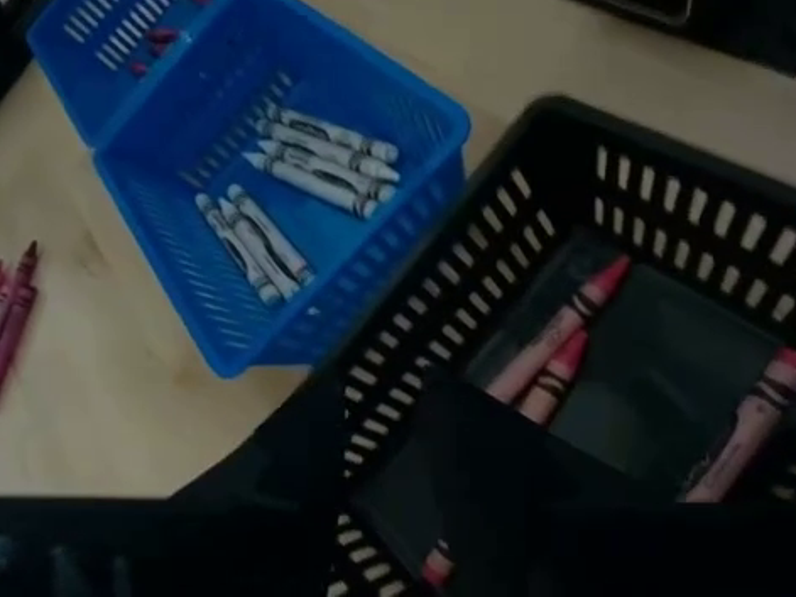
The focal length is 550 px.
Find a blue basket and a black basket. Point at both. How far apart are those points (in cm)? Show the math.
Blue basket: pixel (272, 53), depth ≈ 26.5 cm
Black basket: pixel (764, 251), depth ≈ 13.1 cm
Difference across the image ≈ 17.2 cm
Depth difference = 26.5 - 13.1 = 13.4 cm
Total distance = √(difference across the image² + depth difference²) = √(17.2² + 13.4²) = 21.8 cm
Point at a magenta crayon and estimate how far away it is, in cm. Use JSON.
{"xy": [543, 399], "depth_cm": 17.2}
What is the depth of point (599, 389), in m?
0.169
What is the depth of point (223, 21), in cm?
24.7
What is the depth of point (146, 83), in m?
0.252
